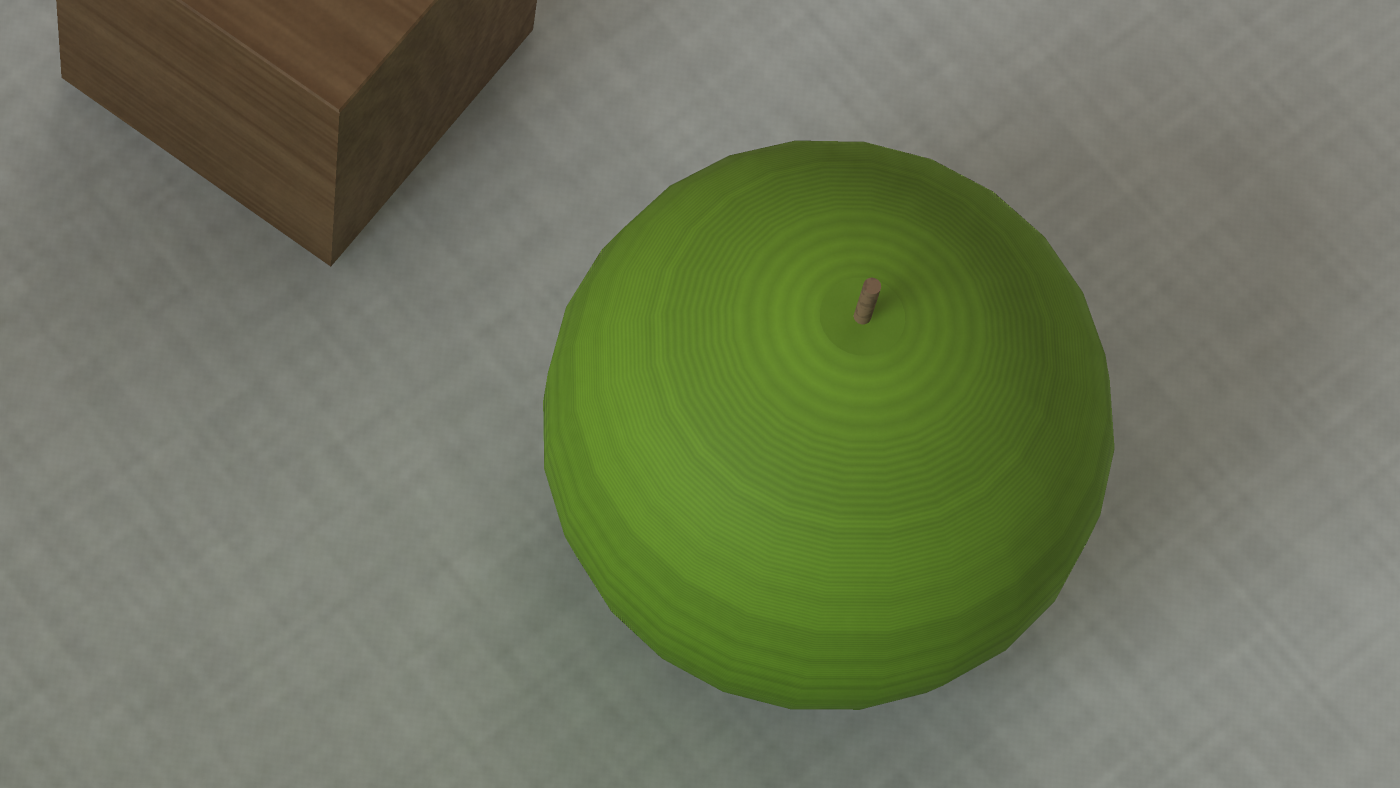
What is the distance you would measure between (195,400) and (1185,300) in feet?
0.523

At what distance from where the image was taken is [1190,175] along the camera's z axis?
2.381 ft

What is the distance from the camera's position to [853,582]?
2.045 feet

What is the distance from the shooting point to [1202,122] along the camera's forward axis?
73.0 centimetres

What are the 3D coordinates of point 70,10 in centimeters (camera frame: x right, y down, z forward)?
(-9.7, -5.9, 68.8)

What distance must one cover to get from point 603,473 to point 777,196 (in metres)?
0.047

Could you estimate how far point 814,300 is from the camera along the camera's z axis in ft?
2.047

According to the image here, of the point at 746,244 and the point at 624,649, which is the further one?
the point at 624,649

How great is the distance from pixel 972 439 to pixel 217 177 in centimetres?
14.6

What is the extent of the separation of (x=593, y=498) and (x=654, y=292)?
3.1 cm

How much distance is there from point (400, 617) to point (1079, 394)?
11.5cm

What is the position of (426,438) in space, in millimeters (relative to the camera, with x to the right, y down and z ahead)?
(-43, 7, 694)

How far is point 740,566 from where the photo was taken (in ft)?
2.049

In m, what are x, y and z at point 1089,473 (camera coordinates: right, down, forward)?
(0.056, 0.011, 0.641)

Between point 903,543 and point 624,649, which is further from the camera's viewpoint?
point 624,649

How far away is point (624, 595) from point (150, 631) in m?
0.081

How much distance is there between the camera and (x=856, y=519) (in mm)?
620

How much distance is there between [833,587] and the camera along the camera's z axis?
62.4 centimetres

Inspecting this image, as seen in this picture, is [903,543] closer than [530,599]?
Yes

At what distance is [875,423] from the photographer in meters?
0.619

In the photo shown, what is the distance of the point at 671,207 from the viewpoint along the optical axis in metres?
0.644
